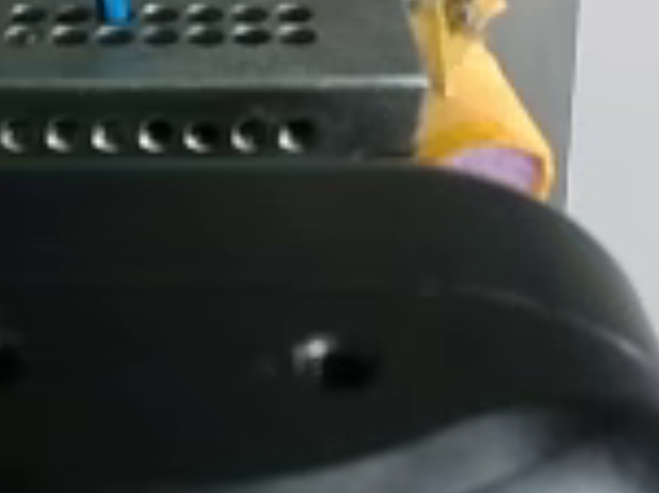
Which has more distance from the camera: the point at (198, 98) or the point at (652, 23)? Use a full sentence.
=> Between the point at (652, 23) and the point at (198, 98), the more distant from the lens is the point at (652, 23).
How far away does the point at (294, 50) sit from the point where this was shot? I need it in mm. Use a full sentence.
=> The estimated depth of the point at (294, 50) from the camera is 124 mm.
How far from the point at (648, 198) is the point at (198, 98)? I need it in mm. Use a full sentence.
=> The point at (648, 198) lies at a distance from the point at (198, 98) of about 418 mm.
